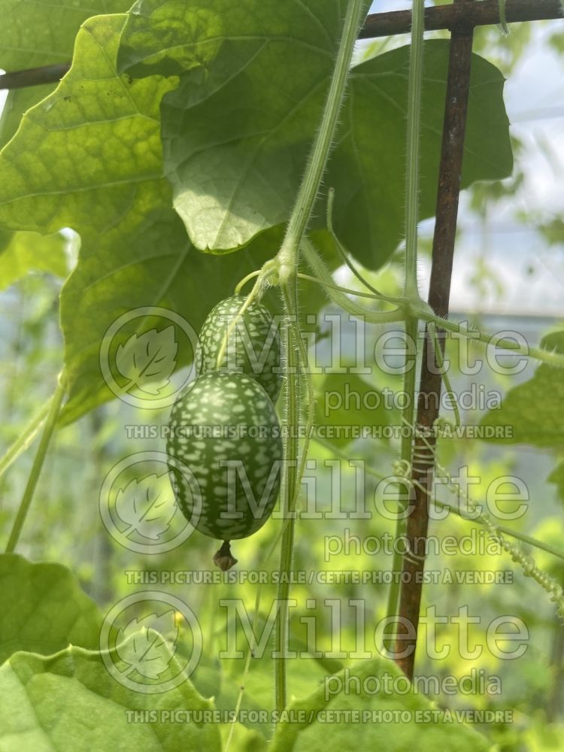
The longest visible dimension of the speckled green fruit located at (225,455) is 0.026 m.
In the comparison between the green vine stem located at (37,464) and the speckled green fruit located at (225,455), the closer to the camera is the speckled green fruit.
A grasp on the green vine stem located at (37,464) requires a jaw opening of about 0.002 m.
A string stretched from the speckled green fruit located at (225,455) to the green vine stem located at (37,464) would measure 0.062 m.
